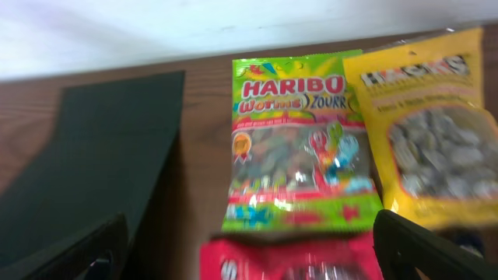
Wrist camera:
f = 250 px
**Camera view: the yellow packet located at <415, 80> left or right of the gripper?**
Right.

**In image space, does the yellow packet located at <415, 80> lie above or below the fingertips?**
Above.

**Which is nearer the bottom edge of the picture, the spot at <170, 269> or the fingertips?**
The spot at <170, 269>.

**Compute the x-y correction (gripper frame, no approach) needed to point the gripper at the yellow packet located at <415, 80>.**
Right 150 millimetres, up 26 millimetres.

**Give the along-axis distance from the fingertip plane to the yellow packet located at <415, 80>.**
155 millimetres.

